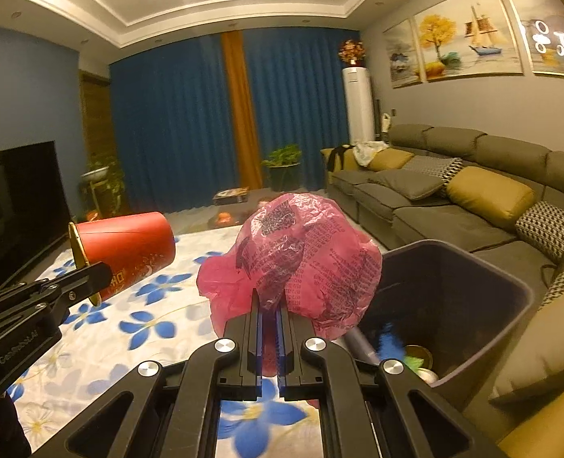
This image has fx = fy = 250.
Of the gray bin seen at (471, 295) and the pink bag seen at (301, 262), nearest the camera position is the pink bag.
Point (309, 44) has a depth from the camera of two hundred seventy-one centimetres.
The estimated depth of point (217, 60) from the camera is two hundred sixty-four centimetres.
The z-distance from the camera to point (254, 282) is eleven centimetres.
